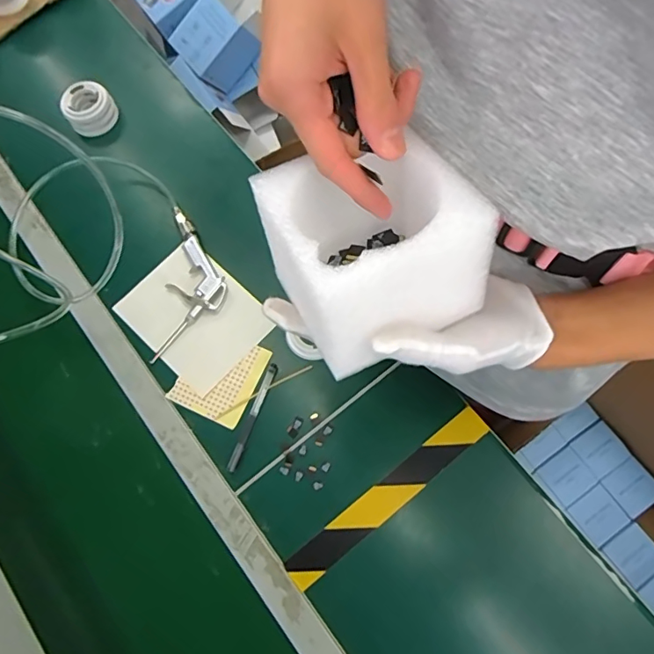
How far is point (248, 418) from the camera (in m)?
0.645
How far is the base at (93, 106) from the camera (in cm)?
78.6
